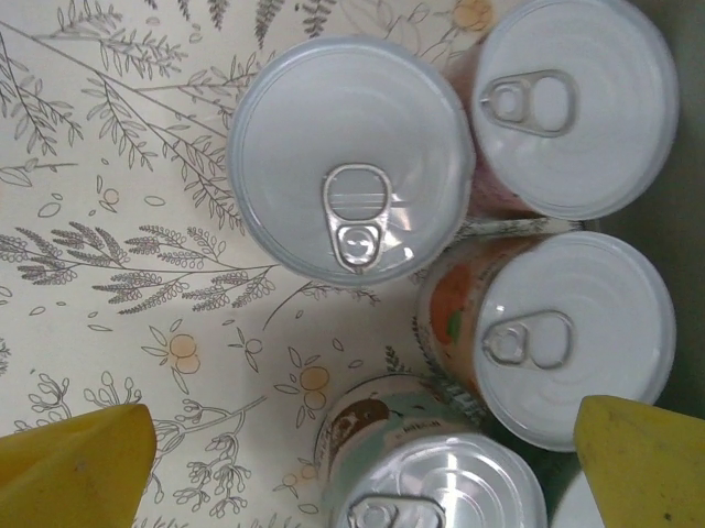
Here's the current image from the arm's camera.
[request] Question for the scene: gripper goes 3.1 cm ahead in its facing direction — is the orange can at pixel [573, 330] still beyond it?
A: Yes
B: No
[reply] A
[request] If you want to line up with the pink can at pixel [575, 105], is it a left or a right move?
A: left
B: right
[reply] B
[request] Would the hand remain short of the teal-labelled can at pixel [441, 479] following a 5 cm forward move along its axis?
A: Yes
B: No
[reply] B
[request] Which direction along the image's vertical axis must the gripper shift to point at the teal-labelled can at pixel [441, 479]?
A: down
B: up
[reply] A
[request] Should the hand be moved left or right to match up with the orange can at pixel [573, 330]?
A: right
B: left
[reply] A
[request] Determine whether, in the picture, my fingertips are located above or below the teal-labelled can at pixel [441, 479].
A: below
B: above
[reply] B
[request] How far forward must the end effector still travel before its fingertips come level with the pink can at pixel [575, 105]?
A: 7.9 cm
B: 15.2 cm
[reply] A
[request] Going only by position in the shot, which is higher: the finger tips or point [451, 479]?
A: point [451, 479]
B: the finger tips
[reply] B
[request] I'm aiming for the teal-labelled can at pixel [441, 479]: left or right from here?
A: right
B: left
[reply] A
